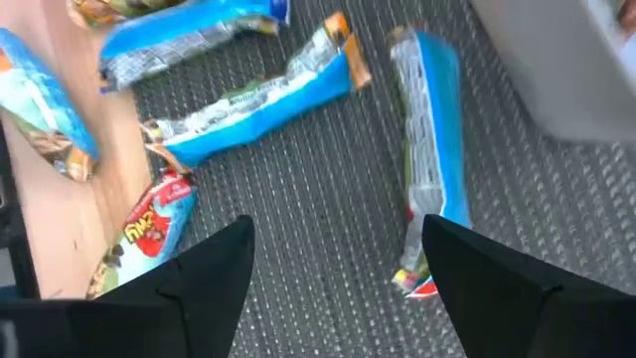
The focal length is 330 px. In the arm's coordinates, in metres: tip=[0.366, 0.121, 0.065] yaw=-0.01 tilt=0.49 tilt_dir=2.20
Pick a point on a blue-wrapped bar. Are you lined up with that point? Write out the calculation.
Blue-wrapped bar: pixel (428, 158)
Spot straight below the gripper: (376, 215)
Gap right in the image: about 0.027 m
Gap up in the image: about 0.029 m
Image right, in the arm's axes = (cos(yaw), sin(yaw)) = (cos(-0.01), sin(-0.01)) = (1.000, -0.010)
Image up, in the arm's axes = (-sin(yaw), cos(yaw)) = (0.010, 1.000)
Move = gap right * image right + gap up * image up = 0.027 * (1.000, -0.010) + 0.029 * (0.010, 1.000) = (0.027, 0.029) m
Target = tip + move = (0.366, 0.121) + (0.027, 0.029) = (0.393, 0.150) m
Distance to move = sqrt(0.027^2 + 0.029^2) = 0.040 m
Lined up (within 0.02 m)? 0.040 >= 0.02, so no
